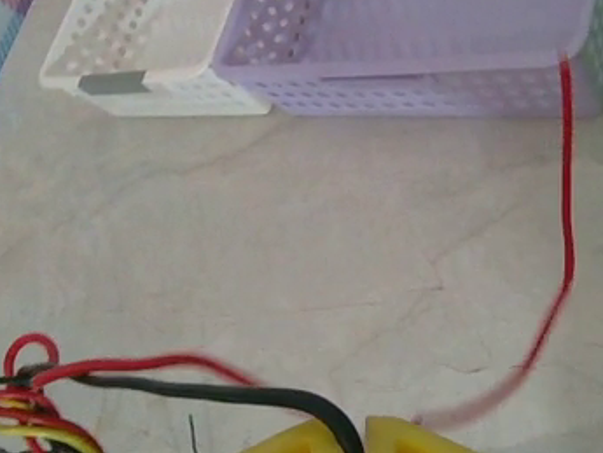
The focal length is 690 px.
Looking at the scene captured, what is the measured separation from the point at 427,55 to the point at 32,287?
1.334 ft

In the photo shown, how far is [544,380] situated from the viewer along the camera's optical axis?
1.162 ft

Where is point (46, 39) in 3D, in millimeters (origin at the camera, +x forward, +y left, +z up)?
(801, 293, 216)

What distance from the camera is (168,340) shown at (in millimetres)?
517

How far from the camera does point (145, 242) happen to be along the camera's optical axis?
22.48 inches

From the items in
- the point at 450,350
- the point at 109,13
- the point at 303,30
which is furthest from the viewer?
the point at 109,13

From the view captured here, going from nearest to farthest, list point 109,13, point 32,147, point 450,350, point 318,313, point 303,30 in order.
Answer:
point 450,350
point 318,313
point 303,30
point 109,13
point 32,147

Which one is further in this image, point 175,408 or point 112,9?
point 112,9

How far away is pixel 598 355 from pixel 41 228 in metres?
0.51

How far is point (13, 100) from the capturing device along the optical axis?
0.79 metres

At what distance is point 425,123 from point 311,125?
95 mm

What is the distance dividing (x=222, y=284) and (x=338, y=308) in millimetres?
103

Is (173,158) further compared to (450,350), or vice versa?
(173,158)

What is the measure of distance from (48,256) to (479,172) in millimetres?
409

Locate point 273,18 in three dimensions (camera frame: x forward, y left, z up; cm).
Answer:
(51.0, 2.0, 15.6)

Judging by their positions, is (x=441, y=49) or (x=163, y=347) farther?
(x=163, y=347)

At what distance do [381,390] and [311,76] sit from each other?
19.3 centimetres

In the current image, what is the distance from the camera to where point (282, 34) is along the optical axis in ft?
1.70

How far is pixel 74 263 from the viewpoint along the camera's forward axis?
614mm

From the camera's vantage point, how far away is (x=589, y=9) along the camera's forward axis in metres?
0.32

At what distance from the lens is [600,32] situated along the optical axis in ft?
1.13

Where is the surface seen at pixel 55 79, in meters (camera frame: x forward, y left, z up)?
(0.584, 0.206, 0.124)

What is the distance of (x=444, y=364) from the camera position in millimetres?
388
